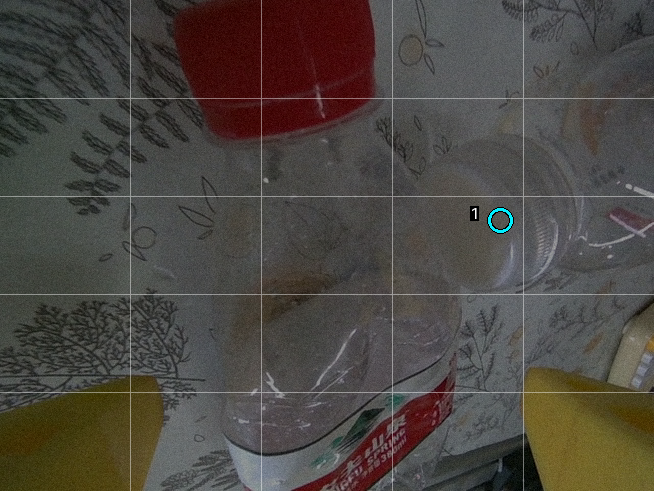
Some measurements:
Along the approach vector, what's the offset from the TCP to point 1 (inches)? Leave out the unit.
0.8
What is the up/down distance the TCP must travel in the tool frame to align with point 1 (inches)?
1.4 up
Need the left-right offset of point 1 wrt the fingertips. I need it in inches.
1.5 right
